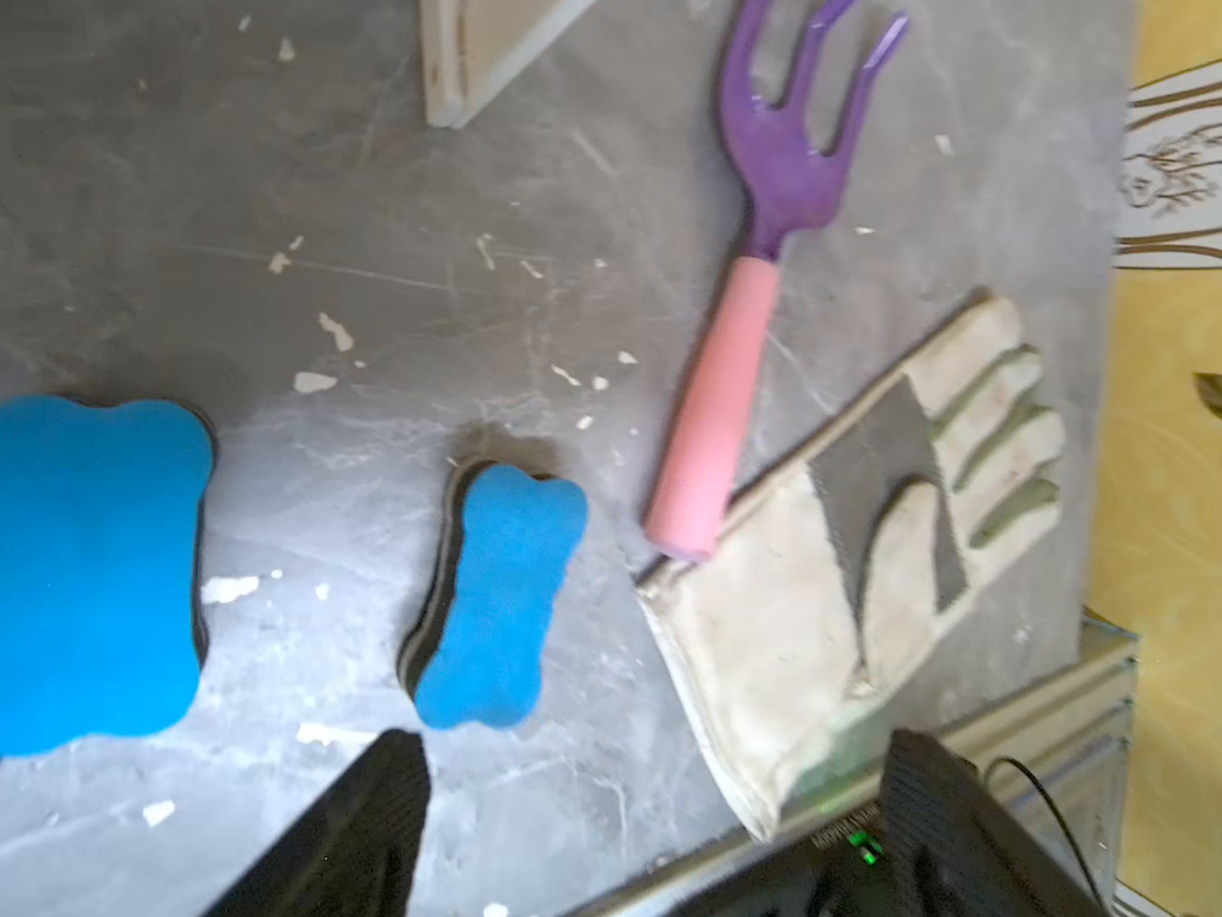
[request] Quick question, how long is the pink handle at <693, 486> in m? A rough figure will do. Leave out the unit.
[reply] 0.10
[request] Which object, the purple garden fork at <793, 179> or the blue eraser at <83, 479>, has more distance to the camera?
[reply] purple garden fork
[request] what is distance of the pink handle at <693, 486> to the camera
(in m) A rough figure will do. Leave out the unit.
[reply] 0.22
[request] Is the width of the pink handle at <693, 486> above 0.01 meters? Reply YES or NO.
[reply] YES
